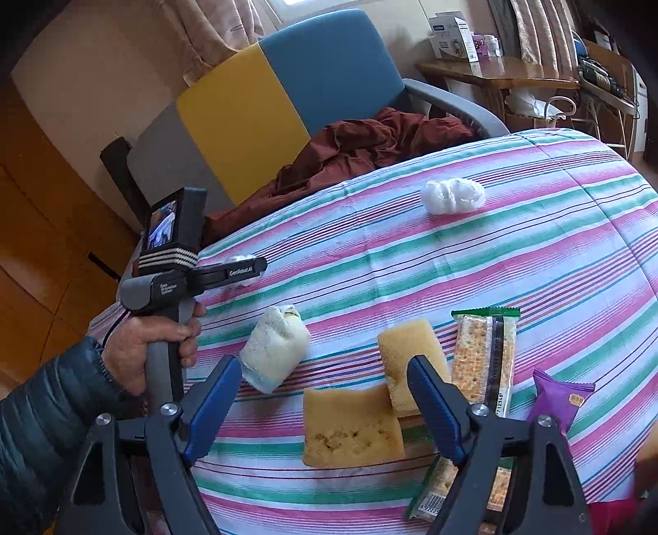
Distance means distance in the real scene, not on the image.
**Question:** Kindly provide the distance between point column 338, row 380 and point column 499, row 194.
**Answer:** 11.0 inches

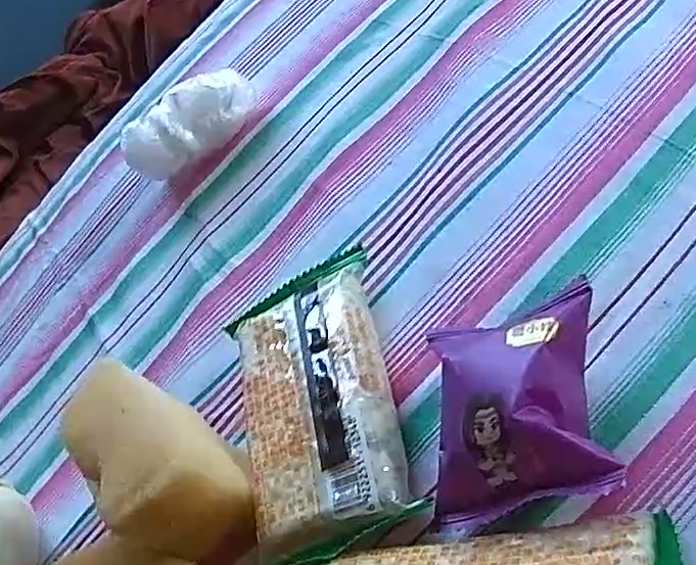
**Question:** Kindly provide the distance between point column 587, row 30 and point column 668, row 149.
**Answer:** 3.2 inches

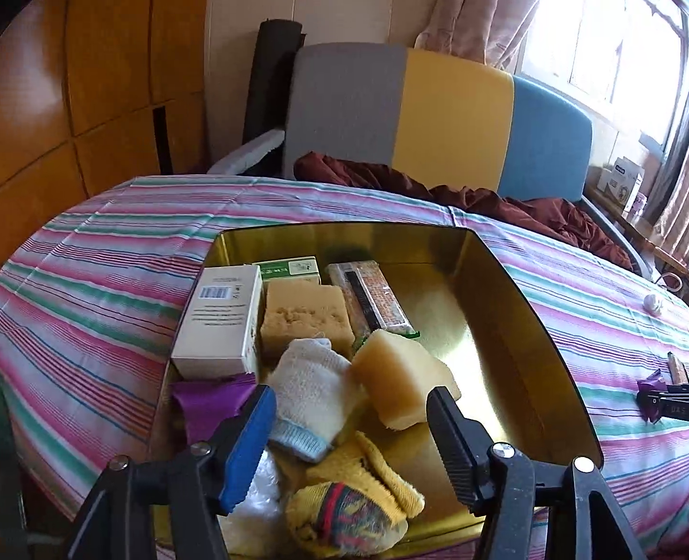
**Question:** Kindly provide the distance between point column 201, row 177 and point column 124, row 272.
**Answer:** 11.9 inches

